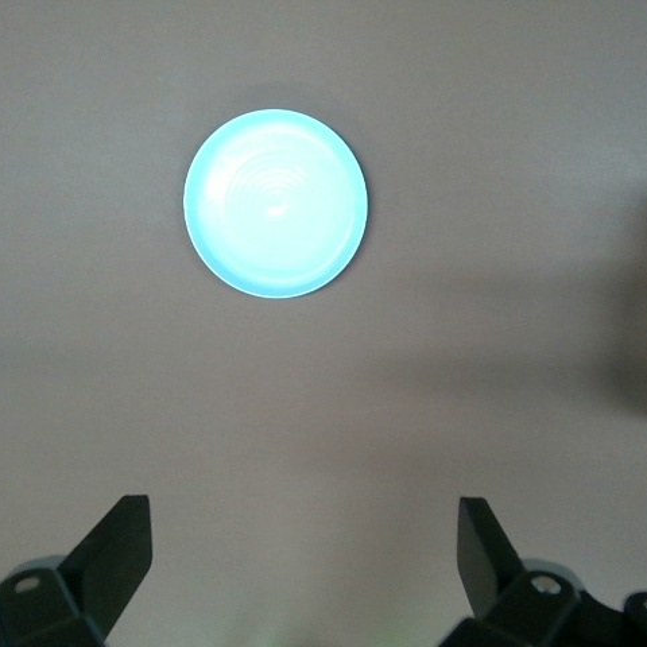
width of the light blue plate located at (274,198) ... 18.7 cm
the light blue plate located at (274,198) depth (from camera) ... 53.9 cm
